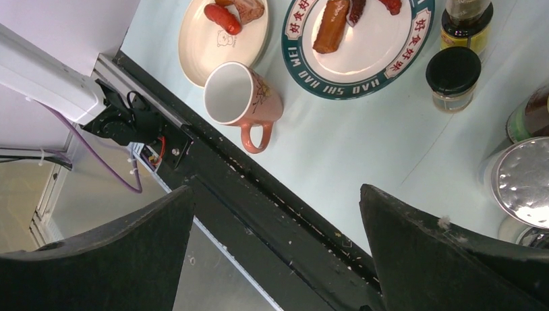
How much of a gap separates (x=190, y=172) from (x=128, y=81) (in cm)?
29.3

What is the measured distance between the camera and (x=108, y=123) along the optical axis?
0.470 meters

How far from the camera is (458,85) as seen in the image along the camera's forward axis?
239 mm

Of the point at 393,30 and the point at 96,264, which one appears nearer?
the point at 96,264

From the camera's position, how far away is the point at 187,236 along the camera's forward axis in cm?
13.6

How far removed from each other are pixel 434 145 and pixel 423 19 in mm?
148

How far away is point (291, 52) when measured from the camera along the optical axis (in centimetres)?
42.4

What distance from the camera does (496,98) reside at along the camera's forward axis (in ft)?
1.012

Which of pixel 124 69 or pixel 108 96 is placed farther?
pixel 124 69

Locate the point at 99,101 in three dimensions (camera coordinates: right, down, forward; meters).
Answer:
(-0.260, -0.080, 0.430)

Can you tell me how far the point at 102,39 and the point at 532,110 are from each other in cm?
83.7

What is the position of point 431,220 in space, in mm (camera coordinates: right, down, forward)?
(51, 21, 93)

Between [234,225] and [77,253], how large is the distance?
0.422m

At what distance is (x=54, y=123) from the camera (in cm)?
74.2

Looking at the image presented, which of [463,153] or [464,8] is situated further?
[463,153]

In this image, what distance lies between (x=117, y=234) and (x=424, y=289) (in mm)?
90

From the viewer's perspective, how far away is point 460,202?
32.0 centimetres

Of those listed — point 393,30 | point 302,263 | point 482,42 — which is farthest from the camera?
point 302,263

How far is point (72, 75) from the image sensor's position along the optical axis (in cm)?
39.9

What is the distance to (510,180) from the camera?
18.3 cm

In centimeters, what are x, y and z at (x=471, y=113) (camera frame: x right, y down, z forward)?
(22.1, -4.7, 32.0)

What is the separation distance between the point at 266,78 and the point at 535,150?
1.175 ft

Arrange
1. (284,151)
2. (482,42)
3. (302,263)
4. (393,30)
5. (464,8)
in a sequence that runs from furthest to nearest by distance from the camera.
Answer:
(284,151)
(302,263)
(393,30)
(482,42)
(464,8)
